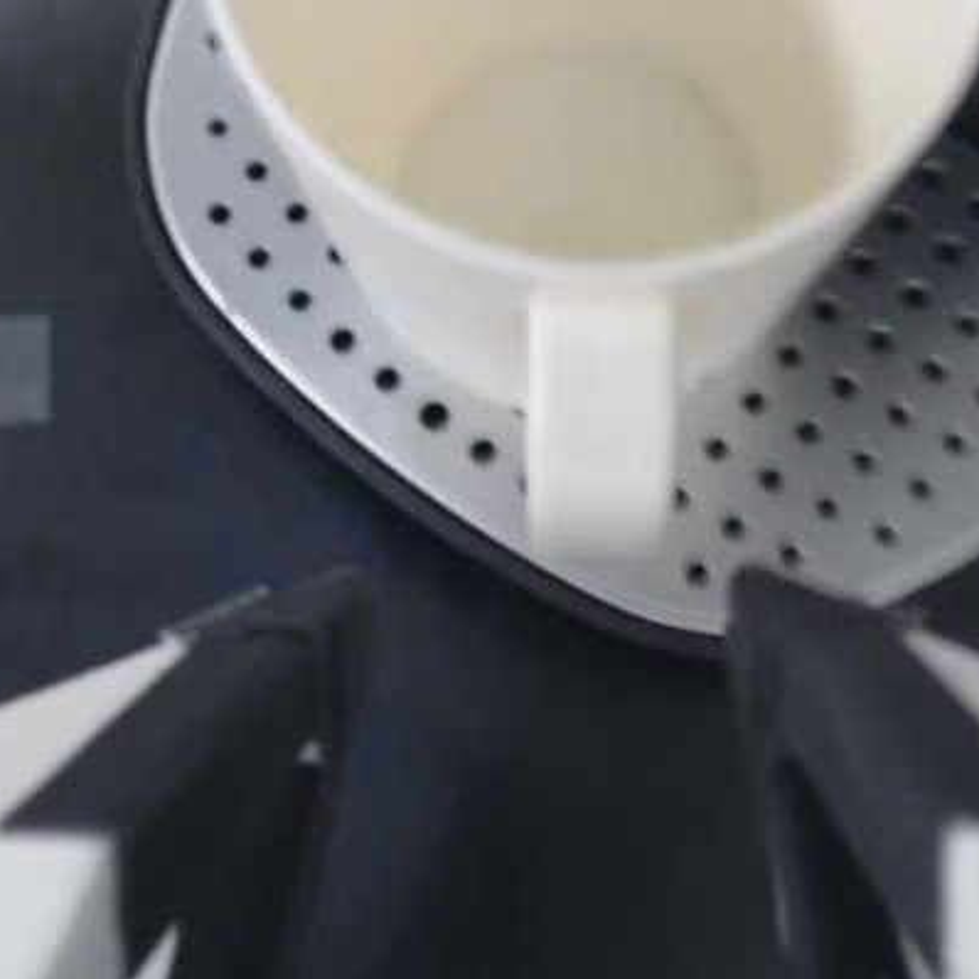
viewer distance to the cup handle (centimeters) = 16
